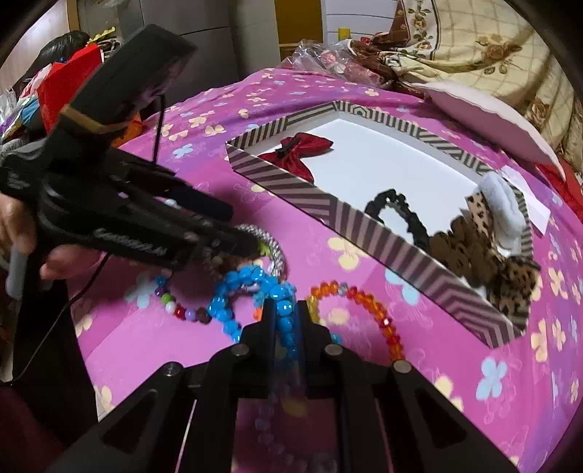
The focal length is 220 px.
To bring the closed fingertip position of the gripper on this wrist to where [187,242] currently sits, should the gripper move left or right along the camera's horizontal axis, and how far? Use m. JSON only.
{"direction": "left", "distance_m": 0.043}

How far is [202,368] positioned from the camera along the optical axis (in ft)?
0.218

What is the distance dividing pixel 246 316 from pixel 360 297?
0.258ft

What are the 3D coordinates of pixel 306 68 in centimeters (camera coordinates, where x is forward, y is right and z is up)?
(65.5, 9.9, 70.1)

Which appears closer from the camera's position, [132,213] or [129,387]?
[132,213]

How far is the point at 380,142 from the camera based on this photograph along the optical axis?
0.275 meters

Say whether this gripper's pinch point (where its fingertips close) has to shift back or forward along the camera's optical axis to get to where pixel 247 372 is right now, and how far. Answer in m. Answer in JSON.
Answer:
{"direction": "back", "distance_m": 0.063}

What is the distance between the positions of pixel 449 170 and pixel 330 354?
0.307m

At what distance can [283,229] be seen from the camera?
191mm

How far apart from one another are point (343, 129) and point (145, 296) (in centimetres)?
34.1

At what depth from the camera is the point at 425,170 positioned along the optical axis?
0.231m

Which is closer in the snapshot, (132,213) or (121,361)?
(132,213)

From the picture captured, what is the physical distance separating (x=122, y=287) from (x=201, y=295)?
0.088 m

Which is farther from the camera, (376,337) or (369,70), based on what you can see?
(369,70)

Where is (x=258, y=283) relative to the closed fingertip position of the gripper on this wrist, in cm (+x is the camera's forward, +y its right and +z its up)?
(1.4, -1.6, 1.4)

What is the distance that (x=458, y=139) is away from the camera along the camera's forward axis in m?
0.307

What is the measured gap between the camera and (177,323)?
5.71 inches

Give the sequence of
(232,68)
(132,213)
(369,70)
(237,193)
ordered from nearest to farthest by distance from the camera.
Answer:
(132,213), (237,193), (369,70), (232,68)

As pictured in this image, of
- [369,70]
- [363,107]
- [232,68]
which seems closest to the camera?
[363,107]

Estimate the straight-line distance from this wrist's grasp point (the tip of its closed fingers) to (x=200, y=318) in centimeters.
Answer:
6.0

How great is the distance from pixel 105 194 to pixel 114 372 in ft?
0.465

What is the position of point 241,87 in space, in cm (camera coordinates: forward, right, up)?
(55.0, -12.2, 49.8)

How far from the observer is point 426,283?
132 mm

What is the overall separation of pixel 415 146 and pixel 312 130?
0.523 feet

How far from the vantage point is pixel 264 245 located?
0.167 metres

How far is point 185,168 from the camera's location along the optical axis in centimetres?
27.4

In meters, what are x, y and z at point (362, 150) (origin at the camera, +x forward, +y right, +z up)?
(0.261, 0.107, 0.131)
